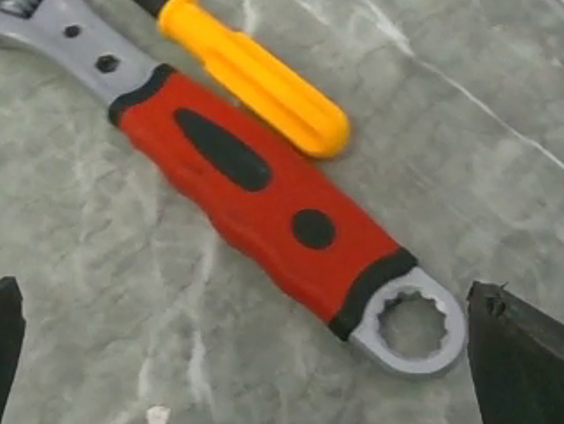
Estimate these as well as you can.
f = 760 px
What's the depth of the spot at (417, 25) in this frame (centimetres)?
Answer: 28.4 centimetres.
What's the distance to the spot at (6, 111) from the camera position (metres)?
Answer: It's 0.268 metres away.
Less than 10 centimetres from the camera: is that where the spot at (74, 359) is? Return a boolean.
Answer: false
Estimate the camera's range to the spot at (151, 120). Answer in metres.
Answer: About 0.247 metres.
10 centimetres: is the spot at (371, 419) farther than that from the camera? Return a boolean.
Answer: true
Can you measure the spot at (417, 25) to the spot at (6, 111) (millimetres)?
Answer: It comes to 153 millimetres.
